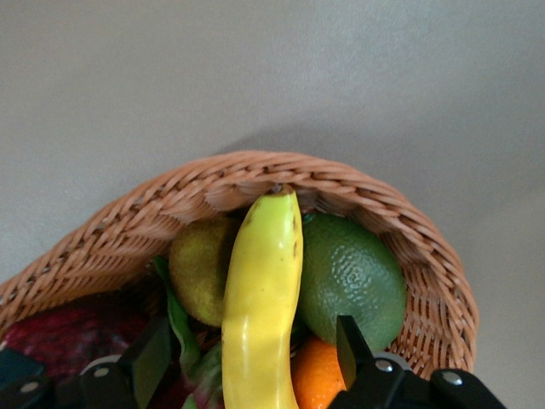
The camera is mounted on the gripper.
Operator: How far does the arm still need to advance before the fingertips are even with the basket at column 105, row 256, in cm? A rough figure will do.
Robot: 3 cm.
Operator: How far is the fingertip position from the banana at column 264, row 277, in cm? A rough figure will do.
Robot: 3 cm.
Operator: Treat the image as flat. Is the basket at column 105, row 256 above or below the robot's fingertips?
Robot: Above.
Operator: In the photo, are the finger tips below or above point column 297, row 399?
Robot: Above.
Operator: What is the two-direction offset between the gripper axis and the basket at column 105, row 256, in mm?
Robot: Left 87 mm, then up 28 mm.
